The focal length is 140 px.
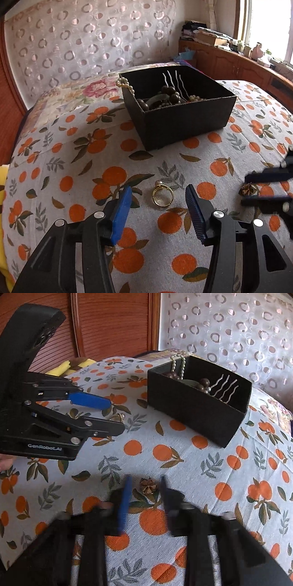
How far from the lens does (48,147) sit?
18.6cm

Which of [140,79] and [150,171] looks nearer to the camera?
[150,171]

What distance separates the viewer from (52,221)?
111mm

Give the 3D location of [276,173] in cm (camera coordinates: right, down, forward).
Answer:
(12.9, 2.6, 9.1)

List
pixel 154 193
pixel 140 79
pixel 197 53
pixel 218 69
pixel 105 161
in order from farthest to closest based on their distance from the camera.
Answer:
pixel 197 53 → pixel 218 69 → pixel 140 79 → pixel 105 161 → pixel 154 193

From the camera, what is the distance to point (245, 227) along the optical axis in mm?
58

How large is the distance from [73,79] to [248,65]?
2129mm

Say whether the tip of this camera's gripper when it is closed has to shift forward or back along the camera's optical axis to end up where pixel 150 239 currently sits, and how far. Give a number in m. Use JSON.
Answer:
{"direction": "back", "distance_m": 0.027}

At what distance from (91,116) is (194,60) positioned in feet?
6.173

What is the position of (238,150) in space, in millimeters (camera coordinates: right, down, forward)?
(122, 5, 155)

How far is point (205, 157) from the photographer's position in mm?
154

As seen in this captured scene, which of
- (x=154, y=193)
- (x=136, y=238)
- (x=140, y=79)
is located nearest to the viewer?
(x=136, y=238)

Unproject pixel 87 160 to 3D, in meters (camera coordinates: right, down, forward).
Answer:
(-0.075, 0.017, 0.163)

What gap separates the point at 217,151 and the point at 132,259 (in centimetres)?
15.4

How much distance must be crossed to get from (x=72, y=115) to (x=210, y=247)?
0.288 metres

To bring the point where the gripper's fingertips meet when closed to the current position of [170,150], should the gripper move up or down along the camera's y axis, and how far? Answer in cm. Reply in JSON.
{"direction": "up", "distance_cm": 3.7}

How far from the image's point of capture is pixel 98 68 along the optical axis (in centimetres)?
165.6

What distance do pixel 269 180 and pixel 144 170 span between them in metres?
0.140

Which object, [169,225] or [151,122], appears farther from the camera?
[151,122]

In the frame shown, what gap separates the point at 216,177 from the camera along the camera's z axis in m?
0.135

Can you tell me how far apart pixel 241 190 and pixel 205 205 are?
77 mm

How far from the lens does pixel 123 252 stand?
0.093 m

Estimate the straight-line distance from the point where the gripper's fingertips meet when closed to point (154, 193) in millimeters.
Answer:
6

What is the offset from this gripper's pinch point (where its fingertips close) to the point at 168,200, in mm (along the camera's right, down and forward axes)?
(9, 10, -4)

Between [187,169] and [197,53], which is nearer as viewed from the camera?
[187,169]

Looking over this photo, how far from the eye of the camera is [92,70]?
1.640 meters

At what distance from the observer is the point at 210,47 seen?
4.039 feet
